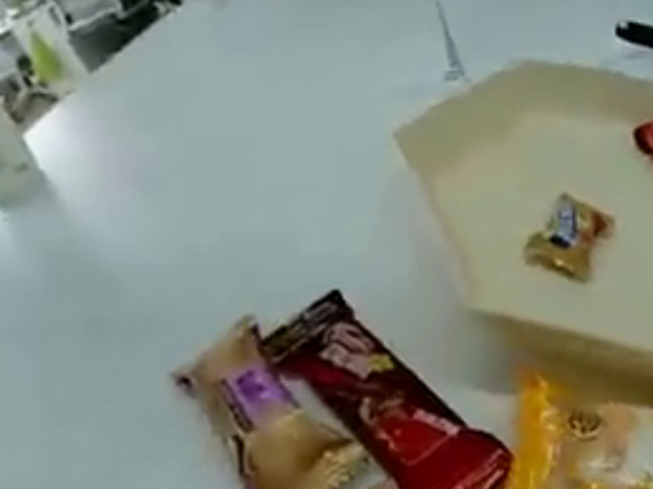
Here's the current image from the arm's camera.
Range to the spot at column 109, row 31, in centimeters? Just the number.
339.0
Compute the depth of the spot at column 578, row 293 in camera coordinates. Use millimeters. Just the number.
192
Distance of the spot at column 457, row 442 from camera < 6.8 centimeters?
no
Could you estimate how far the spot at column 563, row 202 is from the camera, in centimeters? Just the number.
22.2
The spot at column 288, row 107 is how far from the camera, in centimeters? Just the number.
38.2
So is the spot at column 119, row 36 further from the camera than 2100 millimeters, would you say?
yes
